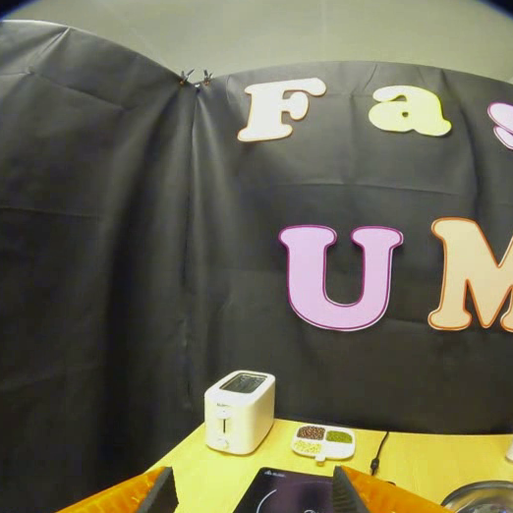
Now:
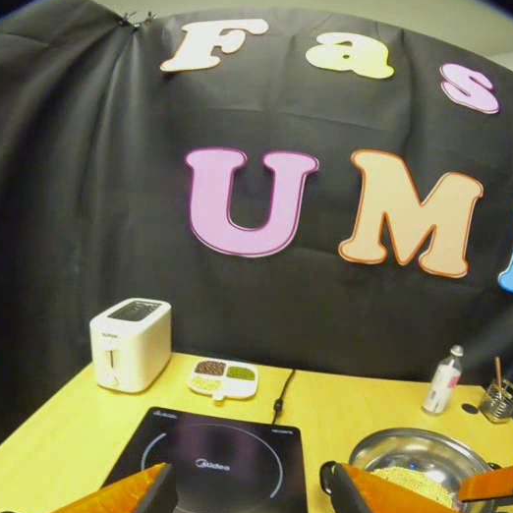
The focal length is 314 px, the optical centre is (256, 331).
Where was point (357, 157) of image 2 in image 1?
[436, 227]
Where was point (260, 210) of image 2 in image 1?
[353, 286]
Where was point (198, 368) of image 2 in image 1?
[299, 432]
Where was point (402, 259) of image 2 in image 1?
[485, 323]
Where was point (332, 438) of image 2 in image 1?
[424, 494]
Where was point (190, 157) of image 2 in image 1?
[283, 235]
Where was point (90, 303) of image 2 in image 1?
[199, 373]
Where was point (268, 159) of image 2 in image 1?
[356, 235]
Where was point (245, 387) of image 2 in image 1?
[343, 449]
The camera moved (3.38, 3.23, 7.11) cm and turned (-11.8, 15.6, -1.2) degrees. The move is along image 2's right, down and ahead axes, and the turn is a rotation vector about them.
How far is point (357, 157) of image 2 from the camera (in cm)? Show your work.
In image 1: (436, 227)
Lens distortion: too large to triangulate
Depth by eye: about 58.7 cm
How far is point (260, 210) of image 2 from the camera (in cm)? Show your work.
In image 1: (353, 286)
Lens distortion: too large to triangulate
Depth by eye: about 67.8 cm
